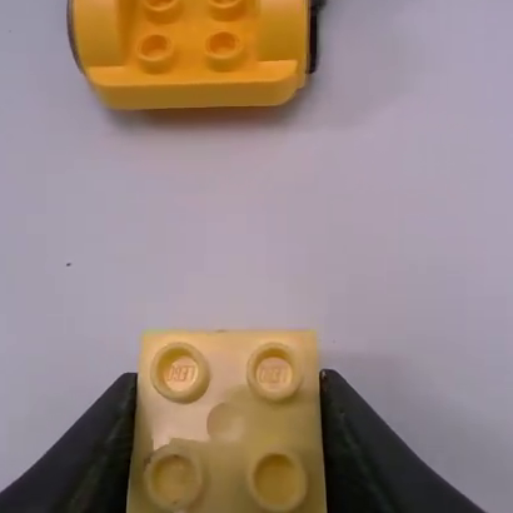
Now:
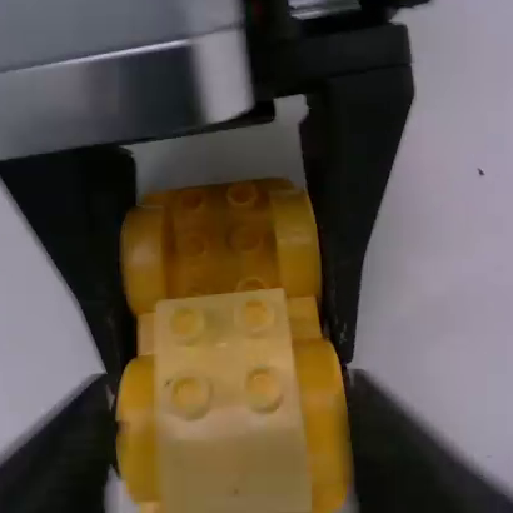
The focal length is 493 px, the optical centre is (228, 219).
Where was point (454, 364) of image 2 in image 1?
[483, 88]
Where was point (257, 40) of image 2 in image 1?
out of view
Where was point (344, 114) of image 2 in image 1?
out of view
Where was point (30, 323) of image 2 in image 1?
[1, 93]
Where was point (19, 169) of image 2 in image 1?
out of view
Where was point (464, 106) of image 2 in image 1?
out of view
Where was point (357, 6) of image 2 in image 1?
out of view
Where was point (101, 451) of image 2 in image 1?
on the gripper
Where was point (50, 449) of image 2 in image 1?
on the gripper
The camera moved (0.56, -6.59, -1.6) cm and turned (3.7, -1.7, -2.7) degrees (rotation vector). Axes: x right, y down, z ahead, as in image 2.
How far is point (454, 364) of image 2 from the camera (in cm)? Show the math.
In image 1: (483, 88)
Lens distortion: small
Corrected for the turn = (483, 88) rotated by (-3.7, 1.7, 2.7) degrees = (503, 132)
Disparity in y = 132 − 364 = -232 px
Pixels from centre = 132 − 219 = -87 px
Depth = (focal length × move down − pixels from centre × move ahead) / disparity = (493 × (-6.59) − (-87) × (-1.6)) / (-232) = (-3248.87 − 139.2) / (-232) = -3388.07 / (-232) = 14.6 cm
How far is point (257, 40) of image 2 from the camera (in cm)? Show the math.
In image 1: out of view, so can't triangulate
Estimated depth ≈ 10.0 cm
